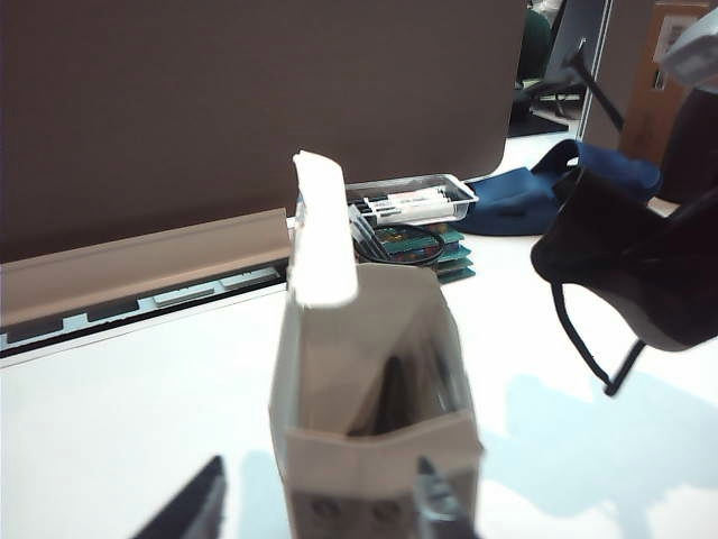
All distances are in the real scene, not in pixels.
Between the spot at pixel 123,234 and the spot at pixel 447,166, the distance is four hundred ninety-eight millimetres.
From the viewpoint of this photo, the spot at pixel 445,71 is seven hundred fifty-seven millimetres away.
The spot at pixel 123,234 lies at roughly six hundred thirty-seven millimetres from the camera.
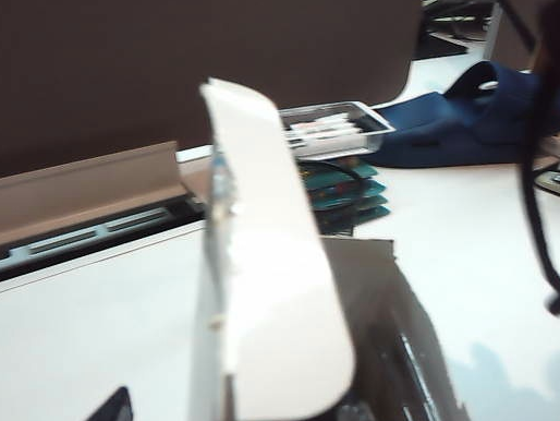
Between the spot at pixel 16,227 and the spot at pixel 173,46, the distance is two hundred sixty-five millimetres.
From the viewpoint of this photo, the spot at pixel 467,221 is five hundred fifty-two millimetres away.
The spot at pixel 173,46 lies at roughly five hundred seventy-three millimetres from the camera.
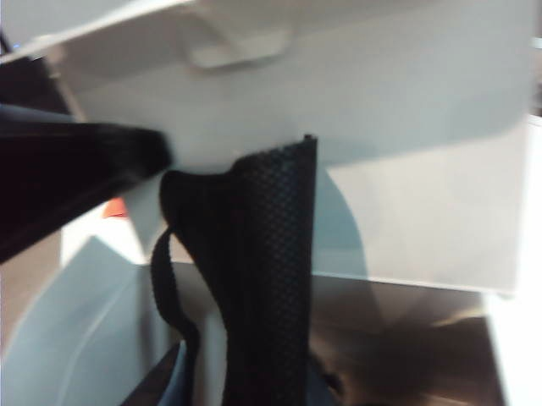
Between the spot at pixel 283,269 and the spot at pixel 118,162, the distance is sixty-four millimetres.
From the viewpoint of this photo, the spot at pixel 197,35 is eighty-seven millimetres away.
The spot at pixel 68,143 lies at roughly one hundred eleven millimetres from the camera.
